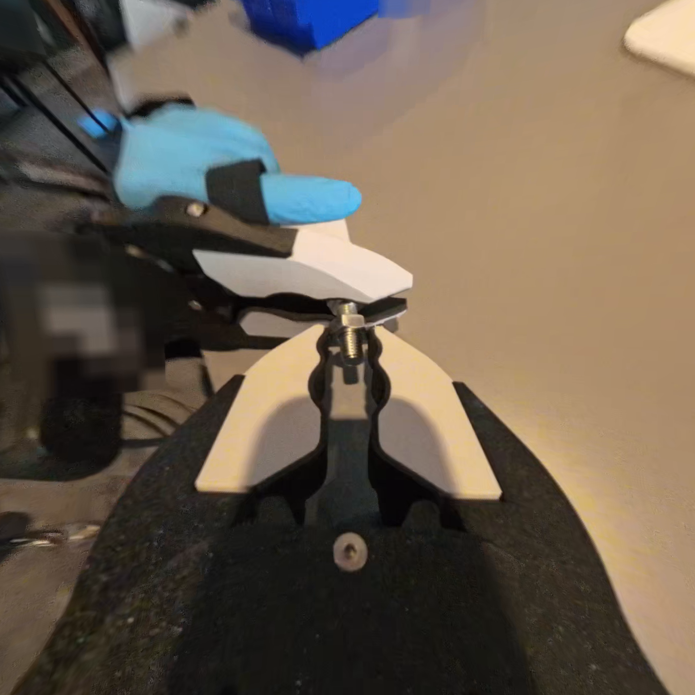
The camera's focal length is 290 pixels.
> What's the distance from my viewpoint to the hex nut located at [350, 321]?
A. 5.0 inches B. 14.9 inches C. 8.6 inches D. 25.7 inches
A
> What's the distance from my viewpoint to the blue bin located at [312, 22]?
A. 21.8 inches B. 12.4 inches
B
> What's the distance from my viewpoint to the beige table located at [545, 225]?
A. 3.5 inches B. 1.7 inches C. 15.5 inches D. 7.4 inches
D
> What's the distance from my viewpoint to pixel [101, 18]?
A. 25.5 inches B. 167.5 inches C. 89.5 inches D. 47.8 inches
D
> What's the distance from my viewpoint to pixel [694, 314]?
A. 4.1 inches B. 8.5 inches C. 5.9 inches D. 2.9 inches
C
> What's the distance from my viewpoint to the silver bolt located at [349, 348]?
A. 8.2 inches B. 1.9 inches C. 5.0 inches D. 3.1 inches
C
